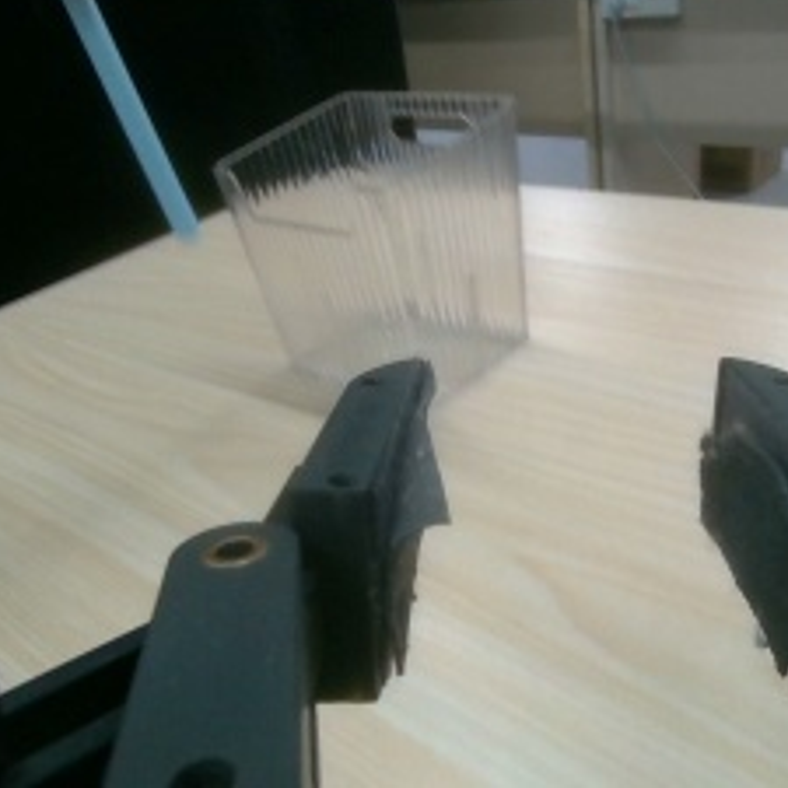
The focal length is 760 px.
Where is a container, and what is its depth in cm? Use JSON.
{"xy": [372, 194], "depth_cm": 27.6}
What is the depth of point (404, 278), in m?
0.297
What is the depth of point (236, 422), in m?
0.348
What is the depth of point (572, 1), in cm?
145.6
